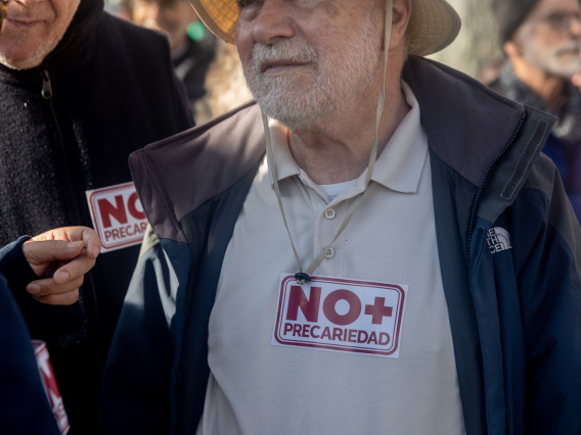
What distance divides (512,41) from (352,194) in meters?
2.83

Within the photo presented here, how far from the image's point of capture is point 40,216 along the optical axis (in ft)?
8.49

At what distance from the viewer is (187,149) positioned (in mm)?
2370

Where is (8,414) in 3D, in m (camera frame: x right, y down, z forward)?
(-0.46, 0.32, 1.24)

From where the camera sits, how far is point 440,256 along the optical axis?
2046 millimetres

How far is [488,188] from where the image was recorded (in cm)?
204

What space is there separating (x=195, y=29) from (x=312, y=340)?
15.4 ft

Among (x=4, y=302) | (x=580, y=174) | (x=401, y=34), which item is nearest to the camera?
(x=4, y=302)

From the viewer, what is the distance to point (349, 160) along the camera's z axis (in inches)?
90.9

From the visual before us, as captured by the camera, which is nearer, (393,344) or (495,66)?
(393,344)

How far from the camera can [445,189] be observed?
2.11m

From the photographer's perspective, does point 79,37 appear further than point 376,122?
Yes

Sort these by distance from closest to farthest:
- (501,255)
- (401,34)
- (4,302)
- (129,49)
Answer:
(4,302), (501,255), (401,34), (129,49)

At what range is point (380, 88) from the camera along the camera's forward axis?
7.70 ft

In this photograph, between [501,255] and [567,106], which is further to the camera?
[567,106]

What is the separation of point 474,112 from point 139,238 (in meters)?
1.28

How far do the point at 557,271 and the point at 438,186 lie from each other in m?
0.39

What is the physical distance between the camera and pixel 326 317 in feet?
6.76

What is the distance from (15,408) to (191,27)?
17.5 feet

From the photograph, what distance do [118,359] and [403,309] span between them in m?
0.89

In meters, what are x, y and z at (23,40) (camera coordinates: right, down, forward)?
(-0.86, -0.57, 2.43)

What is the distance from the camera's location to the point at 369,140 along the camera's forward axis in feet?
7.59

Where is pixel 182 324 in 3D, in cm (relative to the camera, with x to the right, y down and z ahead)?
(-31, 30, 214)
